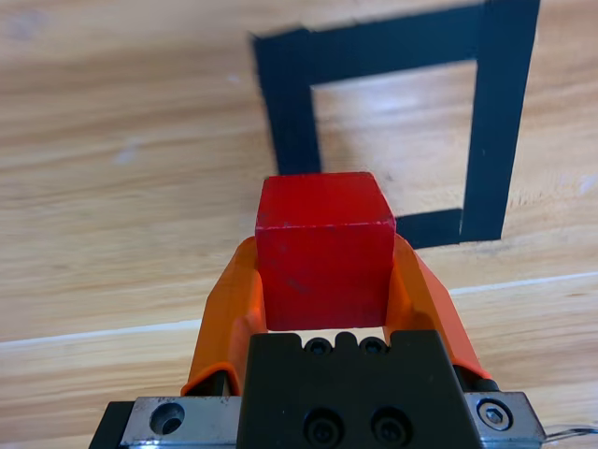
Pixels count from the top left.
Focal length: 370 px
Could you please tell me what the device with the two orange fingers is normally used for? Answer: It is used for grasping and holding objects.
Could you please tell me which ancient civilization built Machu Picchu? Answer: Machu Picchu was built by the Inca civilization.
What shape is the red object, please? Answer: A cube.
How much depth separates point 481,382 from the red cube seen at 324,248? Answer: 0.025 meters
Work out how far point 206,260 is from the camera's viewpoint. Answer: 0.180 meters
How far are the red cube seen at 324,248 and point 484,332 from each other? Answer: 0.152 meters
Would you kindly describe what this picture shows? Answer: A gripper with orange fingers holds a red cube above a wooden surface marked with a dark tape outline.
